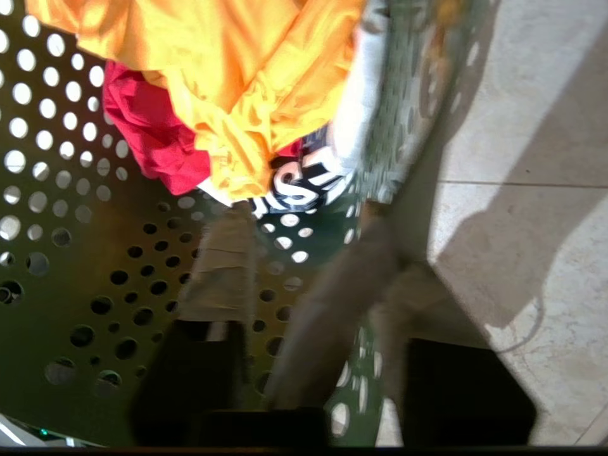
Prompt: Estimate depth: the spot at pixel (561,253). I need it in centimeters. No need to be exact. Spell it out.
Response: Forty-six centimetres

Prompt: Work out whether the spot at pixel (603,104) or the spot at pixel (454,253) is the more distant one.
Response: The spot at pixel (454,253)

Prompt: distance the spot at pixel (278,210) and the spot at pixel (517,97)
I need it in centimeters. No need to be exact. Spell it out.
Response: Twenty-two centimetres

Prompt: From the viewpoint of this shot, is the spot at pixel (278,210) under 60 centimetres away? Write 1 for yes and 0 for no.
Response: 1

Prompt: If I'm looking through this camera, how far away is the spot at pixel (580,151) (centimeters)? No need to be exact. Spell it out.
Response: Thirty-seven centimetres

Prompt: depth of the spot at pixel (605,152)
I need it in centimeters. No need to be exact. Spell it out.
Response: Thirty-seven centimetres

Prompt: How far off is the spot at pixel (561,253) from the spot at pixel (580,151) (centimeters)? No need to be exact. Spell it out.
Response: Thirteen centimetres

